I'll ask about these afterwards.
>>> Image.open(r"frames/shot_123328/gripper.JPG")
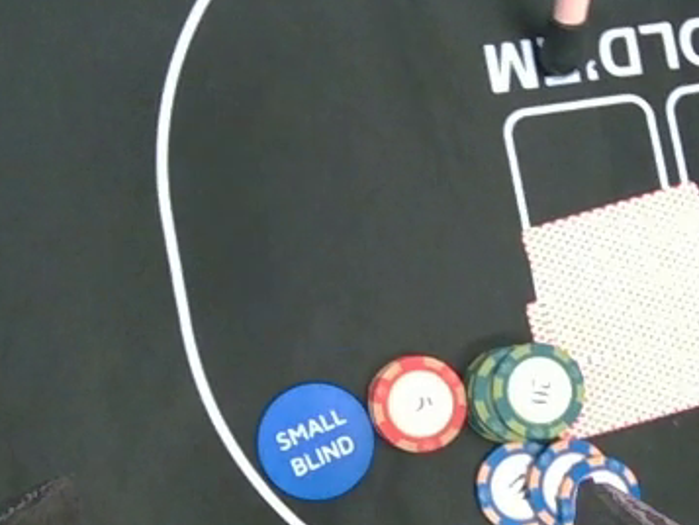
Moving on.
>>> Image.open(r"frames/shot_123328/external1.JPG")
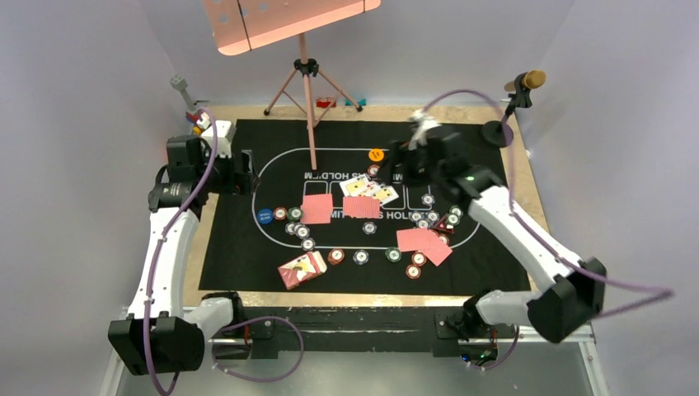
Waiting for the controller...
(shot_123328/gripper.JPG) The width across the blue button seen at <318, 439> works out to 5 centimeters.
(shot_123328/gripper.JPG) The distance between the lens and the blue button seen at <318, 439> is 35 centimeters.
